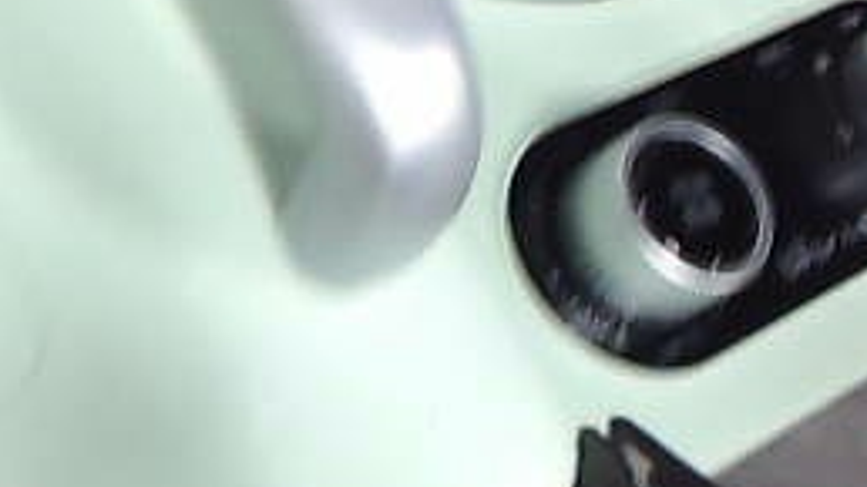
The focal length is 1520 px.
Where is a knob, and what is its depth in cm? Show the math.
Pixel: (670, 223)
Edge pixels: (615, 145), (724, 298)
Size in pixels = sqrt((724 - 615)^2 + (298 - 145)^2) = 188 px
Physical size ≈ 3.1 cm
Depth = focal length * physical size / size in pixels = 1520 * 3.1 / 188 = 25.1 cm
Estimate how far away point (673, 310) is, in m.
0.262
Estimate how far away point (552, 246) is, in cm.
26.7
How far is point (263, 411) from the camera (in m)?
0.210
